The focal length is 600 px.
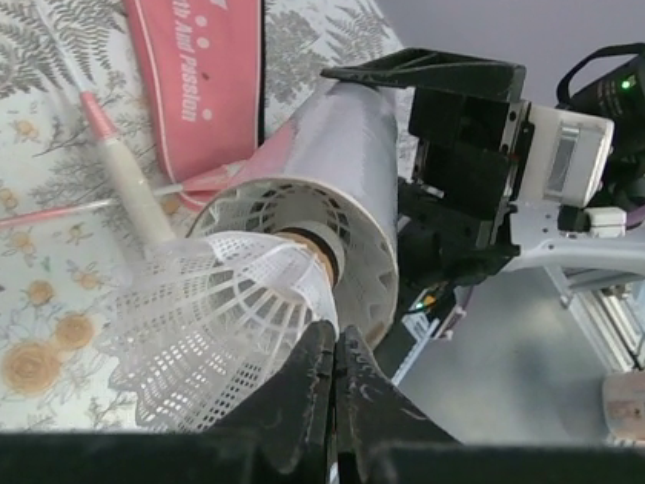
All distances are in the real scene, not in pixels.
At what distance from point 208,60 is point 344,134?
1.274 ft

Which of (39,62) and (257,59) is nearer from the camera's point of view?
(39,62)

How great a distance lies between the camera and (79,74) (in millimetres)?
534

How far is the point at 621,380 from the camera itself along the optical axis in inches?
36.93

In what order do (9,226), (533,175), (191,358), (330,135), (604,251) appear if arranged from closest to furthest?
1. (191,358)
2. (330,135)
3. (533,175)
4. (9,226)
5. (604,251)

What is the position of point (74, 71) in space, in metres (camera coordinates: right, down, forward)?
(-0.217, -0.149, 0.531)

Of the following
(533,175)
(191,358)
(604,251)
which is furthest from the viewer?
(604,251)

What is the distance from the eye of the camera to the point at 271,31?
695 millimetres

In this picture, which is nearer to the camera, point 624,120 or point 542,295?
point 624,120

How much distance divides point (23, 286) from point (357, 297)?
0.348 meters

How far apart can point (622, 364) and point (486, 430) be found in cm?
40.9

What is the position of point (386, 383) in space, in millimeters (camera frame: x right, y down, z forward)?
(11, 24, 99)

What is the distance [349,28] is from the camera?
0.786 metres

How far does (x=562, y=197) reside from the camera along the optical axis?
13.07 inches

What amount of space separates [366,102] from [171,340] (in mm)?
206

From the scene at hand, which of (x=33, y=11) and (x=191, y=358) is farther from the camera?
(x=33, y=11)

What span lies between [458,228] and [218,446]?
1.191ft

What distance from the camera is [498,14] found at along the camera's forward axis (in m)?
0.806

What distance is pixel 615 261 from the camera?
618mm

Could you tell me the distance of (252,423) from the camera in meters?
0.083

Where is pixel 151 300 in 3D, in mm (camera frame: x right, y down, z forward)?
(-52, 18, 182)

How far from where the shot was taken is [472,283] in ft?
2.095

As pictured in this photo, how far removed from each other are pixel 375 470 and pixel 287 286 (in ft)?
0.416
